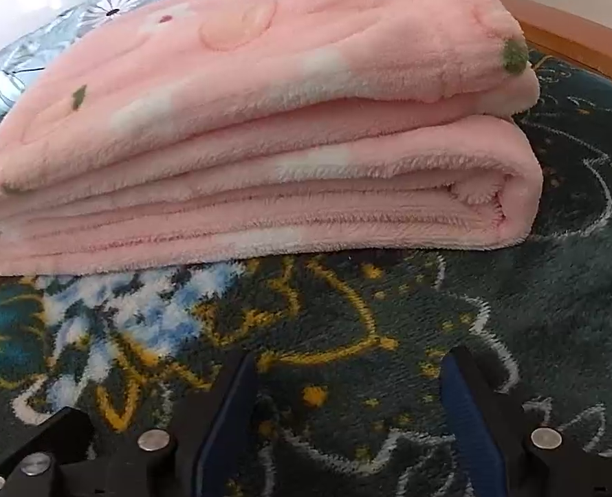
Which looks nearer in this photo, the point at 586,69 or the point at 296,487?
the point at 296,487

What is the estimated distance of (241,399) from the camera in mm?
98

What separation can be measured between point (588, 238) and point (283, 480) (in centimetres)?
13.5

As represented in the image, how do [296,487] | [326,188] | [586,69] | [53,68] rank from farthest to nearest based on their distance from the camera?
[586,69] → [53,68] → [326,188] → [296,487]

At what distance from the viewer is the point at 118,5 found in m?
0.56

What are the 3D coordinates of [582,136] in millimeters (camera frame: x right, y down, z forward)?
(144, -60, 182)

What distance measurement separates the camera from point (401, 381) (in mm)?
116

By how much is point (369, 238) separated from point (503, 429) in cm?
8.8

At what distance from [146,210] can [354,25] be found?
11.4cm

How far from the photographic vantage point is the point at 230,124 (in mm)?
129

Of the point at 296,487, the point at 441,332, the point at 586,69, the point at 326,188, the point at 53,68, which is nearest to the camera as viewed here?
the point at 296,487

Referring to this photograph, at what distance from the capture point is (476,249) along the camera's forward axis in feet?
0.47

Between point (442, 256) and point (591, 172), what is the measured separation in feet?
0.30

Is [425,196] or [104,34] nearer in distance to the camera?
[425,196]

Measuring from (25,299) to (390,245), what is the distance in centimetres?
18.2

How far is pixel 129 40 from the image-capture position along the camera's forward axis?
0.22 metres

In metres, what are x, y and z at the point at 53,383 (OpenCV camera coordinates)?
(-0.101, 0.053, 0.140)

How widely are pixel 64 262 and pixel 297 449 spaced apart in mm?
146

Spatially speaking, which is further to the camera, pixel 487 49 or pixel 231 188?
pixel 231 188

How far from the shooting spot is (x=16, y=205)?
0.545 feet

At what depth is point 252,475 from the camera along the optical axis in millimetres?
103

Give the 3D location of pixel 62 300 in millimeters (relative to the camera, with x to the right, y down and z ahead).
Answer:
(-116, 24, 176)

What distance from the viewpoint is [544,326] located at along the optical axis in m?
0.12
